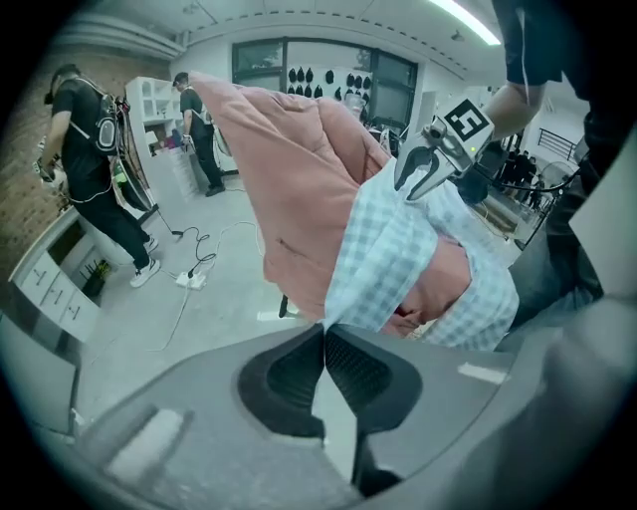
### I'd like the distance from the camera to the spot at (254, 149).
about 18.4 centimeters

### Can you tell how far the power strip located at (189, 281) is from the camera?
about 75.8 centimeters

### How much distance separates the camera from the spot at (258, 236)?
about 114.0 centimeters

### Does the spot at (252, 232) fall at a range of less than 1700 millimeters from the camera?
yes

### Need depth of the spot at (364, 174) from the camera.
about 59.0 centimeters

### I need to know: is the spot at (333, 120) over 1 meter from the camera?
no

